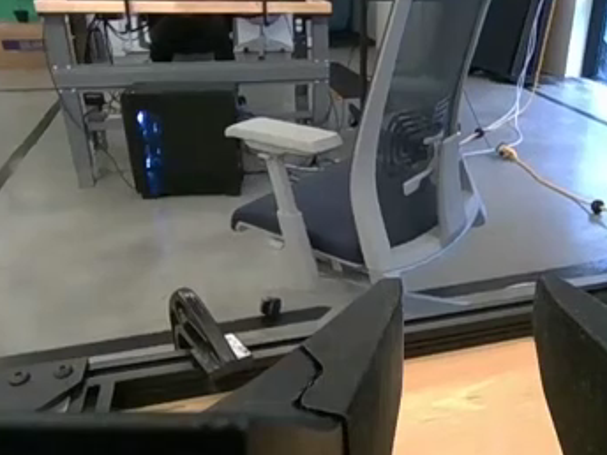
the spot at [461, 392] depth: 0.3 metres.
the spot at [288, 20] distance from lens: 2.3 metres.
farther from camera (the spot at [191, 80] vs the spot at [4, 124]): The spot at [4, 124].
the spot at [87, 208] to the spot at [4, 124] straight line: 1.3 metres.
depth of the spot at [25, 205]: 2.4 metres.
